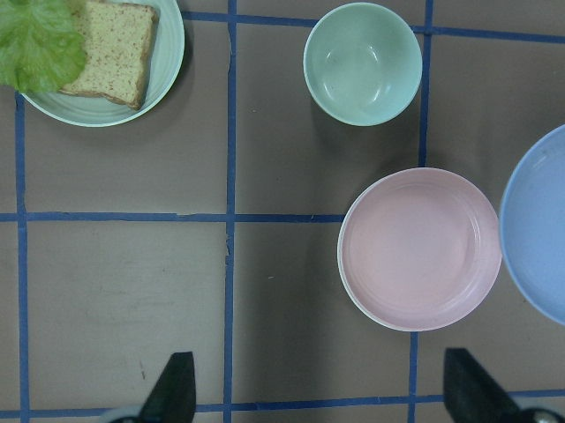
[request] Which direction, left or right, aligns the end effector with the pink plate at (420, 256)?
[reply] right
[request] Does the blue plate at (532, 209) lie closer than 800 millimetres to the tips of the claw?
[reply] yes
[request] find the forward offset of the pink plate at (420, 256) from the fingertips along the gripper's pointing direction
Answer in millimetres.
[reply] 365
